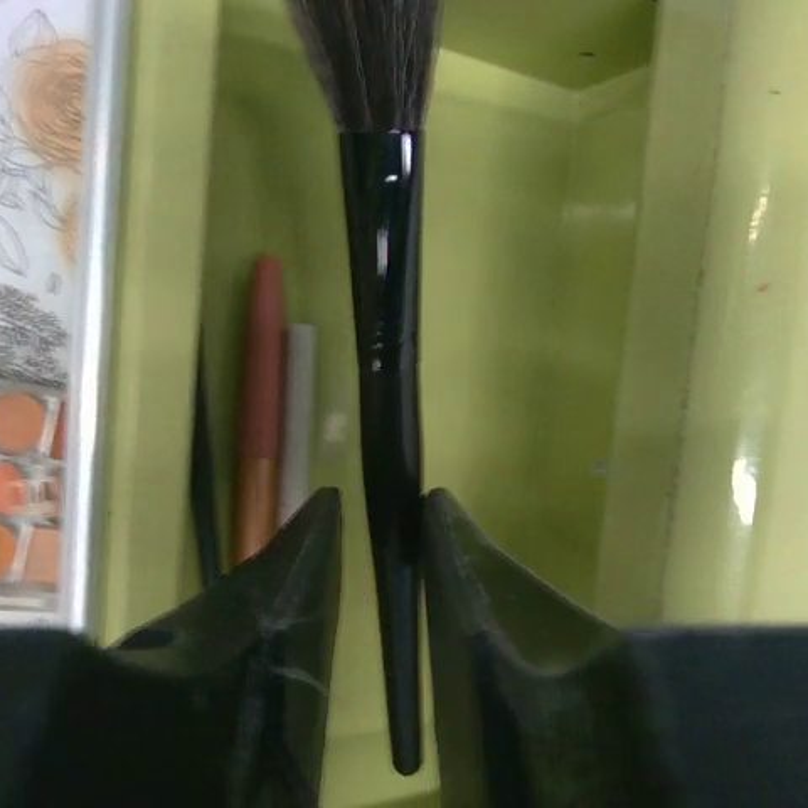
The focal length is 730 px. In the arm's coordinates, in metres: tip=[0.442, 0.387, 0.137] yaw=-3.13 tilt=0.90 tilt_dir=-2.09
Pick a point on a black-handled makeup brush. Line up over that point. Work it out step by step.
Black-handled makeup brush: at (369, 37)
Where the gripper would land: (289, 465)
Offset right in the image ~ -0.019 m (measured in the arm's xy plane; from this camera angle, the point appears right of the landing spot)
Offset up in the image ~ 0.077 m
Image right, in the arm's axes = (cos(yaw), sin(yaw)) = (cos(-3.13), sin(-3.13)) = (-1.000, -0.012)
Image up, in the arm's axes = (-sin(yaw), cos(yaw)) = (0.012, -1.000)
Move = offset right * image right + offset up * image up = -0.019 * (-1.000, -0.012) + 0.077 * (0.012, -1.000) = (0.020, -0.077) m
New position = tip + move = (0.442, 0.387) + (0.020, -0.077) = (0.462, 0.310) m
Distance to move = sqrt(0.020**2 + (-0.077)**2) = 0.080 m
Already lined up (within 0.02 m)? 0.080 >= 0.02, so no
